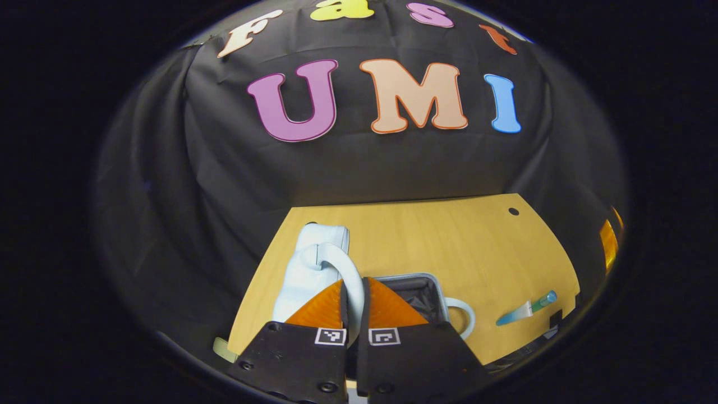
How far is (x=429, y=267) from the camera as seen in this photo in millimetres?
461

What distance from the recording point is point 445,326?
2.47 inches

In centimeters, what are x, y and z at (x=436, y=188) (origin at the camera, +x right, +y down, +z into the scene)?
(33.2, -8.0, 71.2)

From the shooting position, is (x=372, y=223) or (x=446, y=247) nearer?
(x=446, y=247)

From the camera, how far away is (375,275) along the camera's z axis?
0.471 meters

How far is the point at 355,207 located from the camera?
0.758 meters

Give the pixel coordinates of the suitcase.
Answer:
(314, 269)

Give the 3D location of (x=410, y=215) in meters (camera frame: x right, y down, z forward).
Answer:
(0.202, 0.045, 0.667)

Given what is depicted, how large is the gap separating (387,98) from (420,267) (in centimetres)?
60.0

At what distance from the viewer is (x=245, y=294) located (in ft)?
1.370

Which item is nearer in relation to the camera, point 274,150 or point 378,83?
point 378,83

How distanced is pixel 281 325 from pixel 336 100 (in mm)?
624

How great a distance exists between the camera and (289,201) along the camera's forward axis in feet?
2.672

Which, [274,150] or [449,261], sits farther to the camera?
[274,150]

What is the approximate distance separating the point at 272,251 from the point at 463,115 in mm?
892

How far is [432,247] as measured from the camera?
0.522m

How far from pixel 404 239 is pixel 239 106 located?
0.835m

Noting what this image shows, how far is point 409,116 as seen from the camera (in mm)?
515
